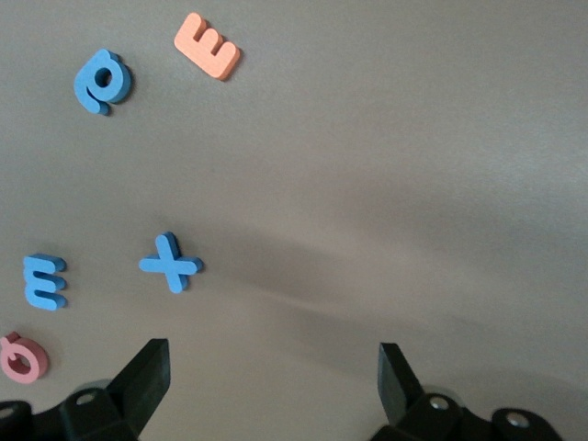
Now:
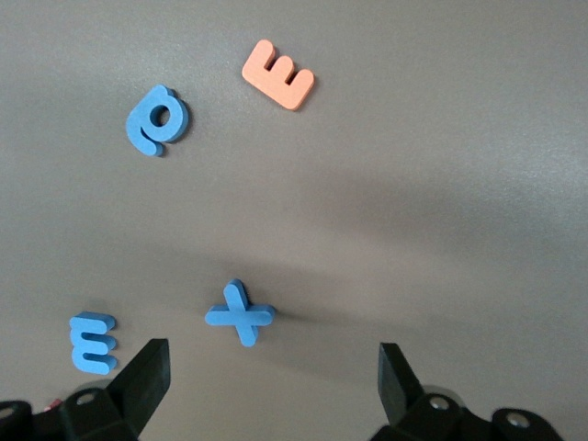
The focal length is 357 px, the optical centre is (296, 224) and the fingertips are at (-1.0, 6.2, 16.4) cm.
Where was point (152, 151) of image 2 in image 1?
[96, 109]
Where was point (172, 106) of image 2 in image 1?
[113, 69]
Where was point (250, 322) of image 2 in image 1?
[177, 270]
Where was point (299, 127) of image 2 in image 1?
[226, 95]
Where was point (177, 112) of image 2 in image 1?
[118, 75]
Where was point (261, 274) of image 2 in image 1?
[191, 229]
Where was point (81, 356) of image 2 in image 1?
[32, 293]
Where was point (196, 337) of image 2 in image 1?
[132, 283]
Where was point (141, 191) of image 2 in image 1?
[89, 146]
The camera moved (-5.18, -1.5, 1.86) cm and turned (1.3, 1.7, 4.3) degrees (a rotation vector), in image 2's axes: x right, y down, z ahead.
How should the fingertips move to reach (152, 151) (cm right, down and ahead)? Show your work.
In image 1: (96, 109)
Lens distortion: small
Corrected for the turn = (96, 109) rotated by (-1.3, -1.7, -4.3) degrees = (75, 132)
Parallax in x = 75 − 152 = -77 px
Pixels from centre = 75 − 296 = -221 px
Depth = (focal length × move right − pixels from centre × move ahead) ÷ parallax = (357 × (-5.18) − (-221) × 1.86) ÷ (-77) = (-1849.26 − (-411.06)) ÷ (-77) = -1438.2 ÷ (-77) = 18.7 cm
Right of the camera = (x − centre x) × depth ÷ focal length = (152 − 296) × 18.7 ÷ 357 = -7.5 cm
Down from the camera = (y − centre y) × depth ÷ focal length = (151 − 224) × 18.7 ÷ 357 = -3.8 cm
Offset = (right, down, depth) − fingertips = (-7.5, -3.8, 18.7) − (-1.0, 6.2, 16.4) = (-6.5, -10.0, 2.3) cm
Would the fingertips close on that exact spot? no
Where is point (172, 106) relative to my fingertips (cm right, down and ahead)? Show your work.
In image 1: (113, 69)
Lens distortion: small
Corrected for the turn = (113, 69) rotated by (-1.3, -1.7, -4.3) degrees = (90, 91)
Parallax in x = 90 − 172 = -82 px
Pixels from centre = 90 − 296 = -206 px
Depth = (focal length × move right − pixels from centre × move ahead) ÷ parallax = (357 × (-5.18) − (-206) × 1.86) ÷ (-82) = (-1849.26 − (-383.16)) ÷ (-82) = -1466.1 ÷ (-82) = 17.9 cm
Right of the camera = (x − centre x) × depth ÷ focal length = (172 − 296) × 17.9 ÷ 357 = -6.2 cm
Down from the camera = (y − centre y) × depth ÷ focal length = (106 − 224) × 17.9 ÷ 357 = -5.9 cm
Offset = (right, down, depth) − fingertips = (-6.2, -5.9, 17.9) − (-1.0, 6.2, 16.4) = (-5.2, -12.1, 1.5) cm
Would the fingertips close on that exact spot? no
